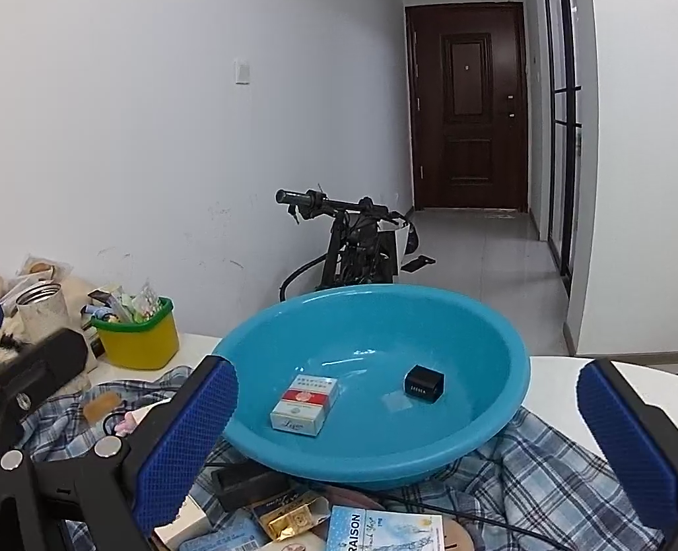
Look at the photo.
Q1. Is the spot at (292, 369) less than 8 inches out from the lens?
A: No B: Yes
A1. A: No

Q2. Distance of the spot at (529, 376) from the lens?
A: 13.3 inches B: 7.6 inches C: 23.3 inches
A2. A: 13.3 inches

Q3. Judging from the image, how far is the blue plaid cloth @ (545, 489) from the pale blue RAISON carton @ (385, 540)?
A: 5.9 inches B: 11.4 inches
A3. A: 5.9 inches

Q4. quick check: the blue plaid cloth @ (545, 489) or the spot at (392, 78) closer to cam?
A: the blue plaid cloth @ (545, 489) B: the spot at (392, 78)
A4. A: the blue plaid cloth @ (545, 489)

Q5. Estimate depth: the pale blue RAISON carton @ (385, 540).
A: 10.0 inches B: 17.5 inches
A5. A: 10.0 inches

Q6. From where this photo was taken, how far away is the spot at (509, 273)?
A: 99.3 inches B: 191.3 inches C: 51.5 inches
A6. A: 99.3 inches

